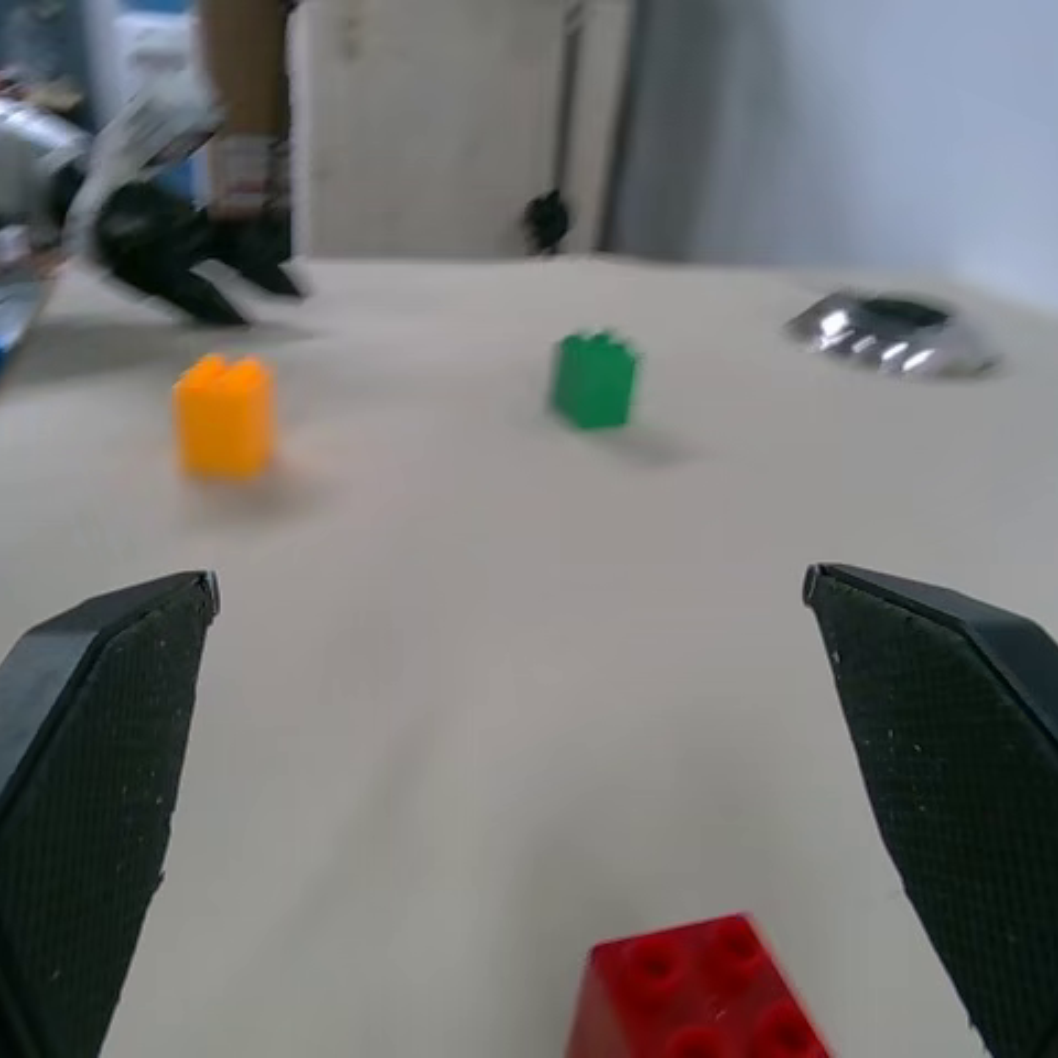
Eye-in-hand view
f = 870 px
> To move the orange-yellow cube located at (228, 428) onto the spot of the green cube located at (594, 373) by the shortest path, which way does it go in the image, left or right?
Right.
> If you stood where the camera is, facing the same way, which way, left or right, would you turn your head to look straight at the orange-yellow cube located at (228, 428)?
Left.
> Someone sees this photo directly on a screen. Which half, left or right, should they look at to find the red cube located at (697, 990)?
Right.
